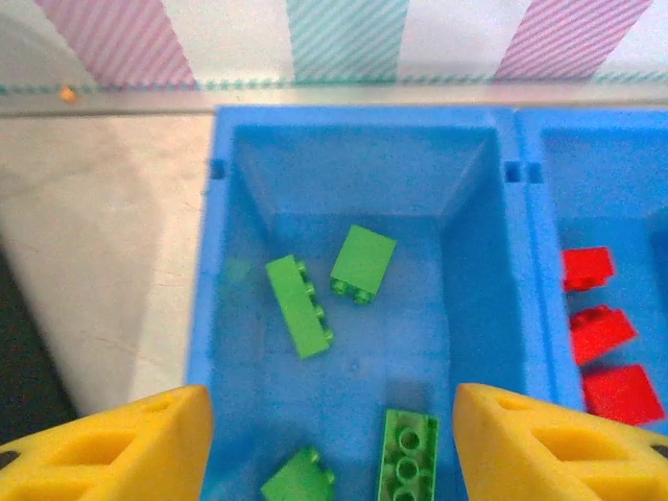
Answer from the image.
### If x-coordinates increased from the right edge toward the left edge, would the red lego at (588,266) have a lower x-coordinate than the green brick at (411,432)?
Yes.

### Which way, left or right in the camera view, would the red lego at (588,266) need to slide to close the horizontal gap with the green lego at (365,255)?
Left.

